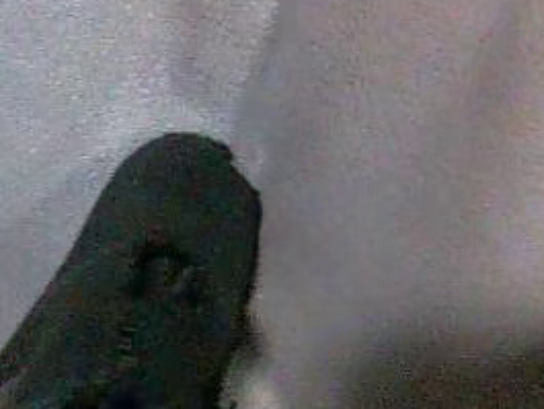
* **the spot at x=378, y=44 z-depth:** 9.1 cm
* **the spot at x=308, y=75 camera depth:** 9.5 cm
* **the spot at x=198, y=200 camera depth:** 8.9 cm
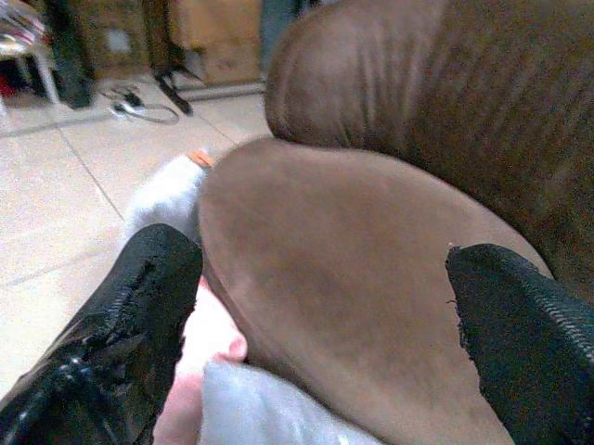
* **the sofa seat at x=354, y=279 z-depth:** 49.7 cm
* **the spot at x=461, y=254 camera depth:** 9.9 cm
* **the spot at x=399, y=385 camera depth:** 40.8 cm
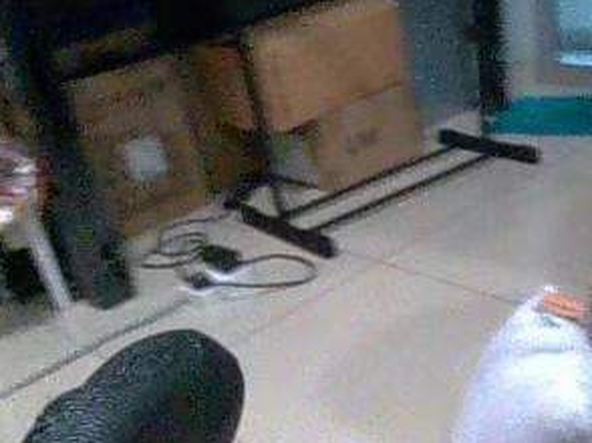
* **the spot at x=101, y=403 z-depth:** 7.9 cm
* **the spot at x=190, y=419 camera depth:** 8.6 cm
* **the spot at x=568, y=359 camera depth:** 66.6 cm
